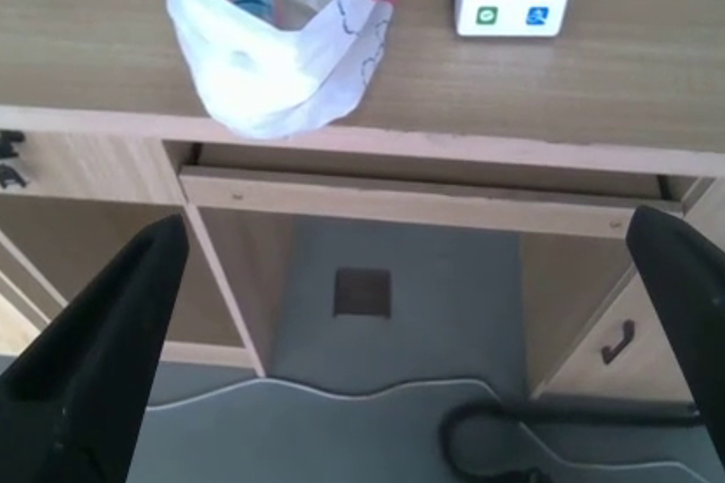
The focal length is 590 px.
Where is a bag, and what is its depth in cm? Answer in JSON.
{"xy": [279, 79], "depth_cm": 40.9}
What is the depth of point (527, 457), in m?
1.036
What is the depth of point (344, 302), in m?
1.203
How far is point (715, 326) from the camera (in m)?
0.101
